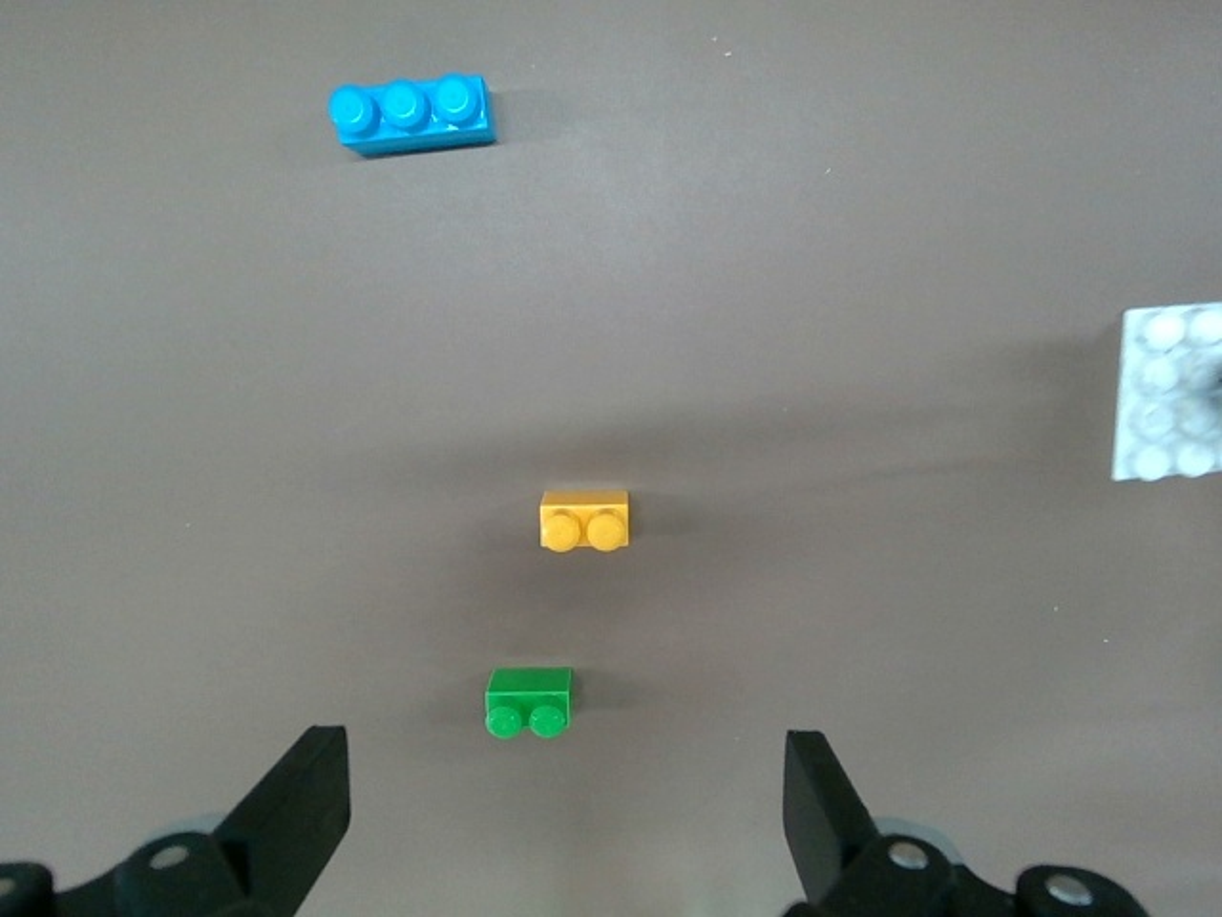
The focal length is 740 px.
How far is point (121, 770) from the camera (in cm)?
59.8
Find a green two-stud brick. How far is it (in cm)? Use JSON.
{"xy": [524, 698], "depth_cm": 55.0}
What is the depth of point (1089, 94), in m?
0.49
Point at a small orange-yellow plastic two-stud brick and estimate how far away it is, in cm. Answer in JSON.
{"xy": [575, 516], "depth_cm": 51.5}
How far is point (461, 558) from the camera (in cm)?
56.1
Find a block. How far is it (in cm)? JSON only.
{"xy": [443, 113], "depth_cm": 44.6}
